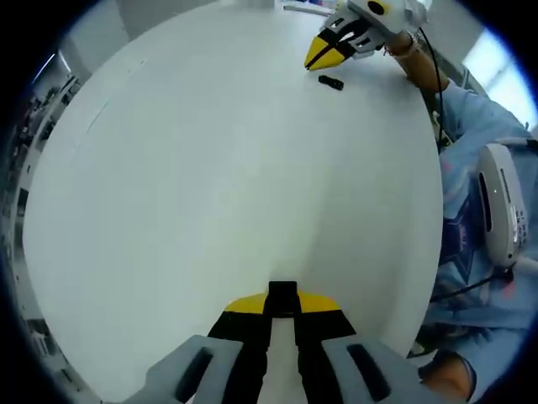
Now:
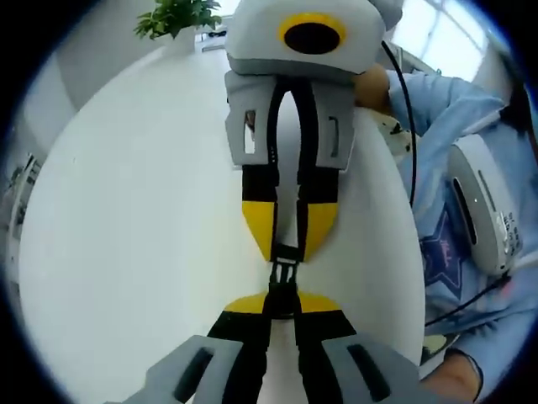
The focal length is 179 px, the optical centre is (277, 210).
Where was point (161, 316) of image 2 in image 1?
[213, 185]
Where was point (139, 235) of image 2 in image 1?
[215, 116]
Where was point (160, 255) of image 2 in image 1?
[234, 133]
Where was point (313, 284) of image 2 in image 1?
[364, 195]
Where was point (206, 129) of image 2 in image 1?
[293, 63]
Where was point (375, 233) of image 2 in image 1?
[414, 183]
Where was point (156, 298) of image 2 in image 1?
[215, 168]
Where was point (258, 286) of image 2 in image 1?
[321, 179]
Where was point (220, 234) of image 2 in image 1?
[298, 131]
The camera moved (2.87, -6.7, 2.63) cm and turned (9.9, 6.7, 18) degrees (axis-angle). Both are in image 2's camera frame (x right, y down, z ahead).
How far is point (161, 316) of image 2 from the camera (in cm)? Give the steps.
Match in image 1: (213, 185)
Lens distortion: too large to triangulate
Depth by eye: about 10.8 cm
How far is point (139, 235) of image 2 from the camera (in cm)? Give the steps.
Match in image 1: (215, 116)
Lens distortion: too large to triangulate
Depth by eye: about 13.6 cm
